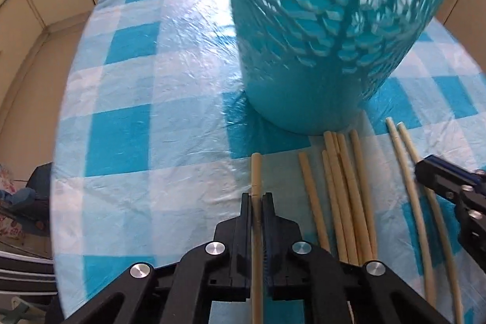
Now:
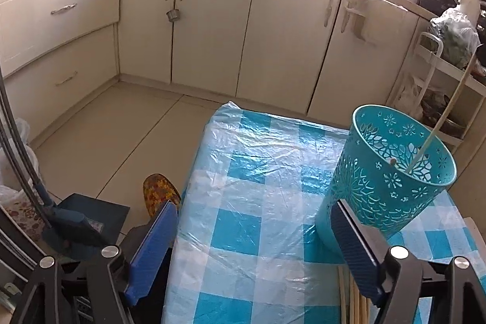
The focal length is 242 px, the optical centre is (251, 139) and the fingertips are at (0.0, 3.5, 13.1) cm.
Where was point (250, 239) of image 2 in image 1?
[135, 144]
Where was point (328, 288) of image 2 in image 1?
[287, 200]
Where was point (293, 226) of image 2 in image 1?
[205, 102]
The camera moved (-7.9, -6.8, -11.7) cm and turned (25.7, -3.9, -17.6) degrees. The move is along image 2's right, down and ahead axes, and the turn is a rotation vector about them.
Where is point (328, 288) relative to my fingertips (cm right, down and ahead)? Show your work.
Same point in image 1: (287, 200)
Lens distortion: too large to triangulate
Depth ~ 22.9 cm
Right of the camera ~ 8.8 cm
Down from the camera ~ 17.2 cm
Offset = (right, down, depth) - fingertips = (8.8, 17.2, 22.9) - (0.0, 3.5, 13.1) = (8.8, 13.7, 9.8) cm
Between the fingers? no
